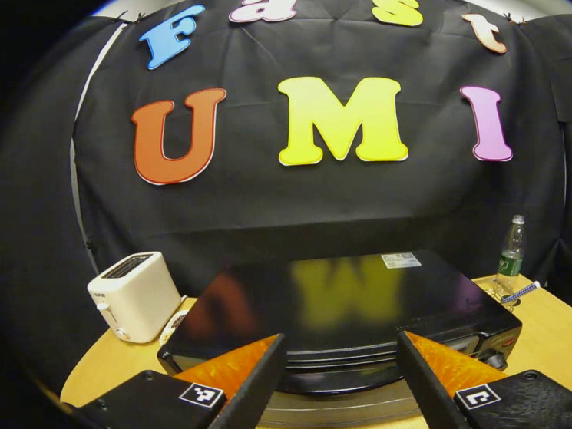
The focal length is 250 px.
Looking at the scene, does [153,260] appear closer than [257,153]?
Yes

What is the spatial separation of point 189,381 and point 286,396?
94mm

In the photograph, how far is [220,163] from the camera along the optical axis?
24.21 inches

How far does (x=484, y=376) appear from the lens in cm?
5.2

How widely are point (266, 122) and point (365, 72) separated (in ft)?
1.018

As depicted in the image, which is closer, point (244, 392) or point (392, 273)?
point (244, 392)

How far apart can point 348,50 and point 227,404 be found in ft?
2.607

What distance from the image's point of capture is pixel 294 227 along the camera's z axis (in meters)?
0.616

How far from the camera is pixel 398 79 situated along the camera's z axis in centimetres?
53.3

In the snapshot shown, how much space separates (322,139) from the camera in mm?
583

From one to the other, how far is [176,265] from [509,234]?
2.816ft

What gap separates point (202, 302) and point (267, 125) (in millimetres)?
507

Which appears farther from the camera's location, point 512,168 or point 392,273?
point 512,168

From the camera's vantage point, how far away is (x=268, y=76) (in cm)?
57.3

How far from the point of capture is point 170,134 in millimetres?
617

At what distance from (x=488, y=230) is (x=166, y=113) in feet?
3.428

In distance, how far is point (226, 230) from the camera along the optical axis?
25.02 inches

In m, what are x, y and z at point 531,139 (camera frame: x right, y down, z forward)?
(0.786, -0.330, 0.473)

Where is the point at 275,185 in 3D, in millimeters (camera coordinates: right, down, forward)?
(-28, -82, 608)

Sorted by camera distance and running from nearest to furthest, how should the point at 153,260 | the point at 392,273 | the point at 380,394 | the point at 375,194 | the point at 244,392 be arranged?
the point at 244,392, the point at 380,394, the point at 392,273, the point at 153,260, the point at 375,194

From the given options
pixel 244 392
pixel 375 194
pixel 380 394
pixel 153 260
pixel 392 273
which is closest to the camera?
pixel 244 392

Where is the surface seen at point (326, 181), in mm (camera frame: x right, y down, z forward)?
(97, -93, 593)

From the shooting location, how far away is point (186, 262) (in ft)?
2.165
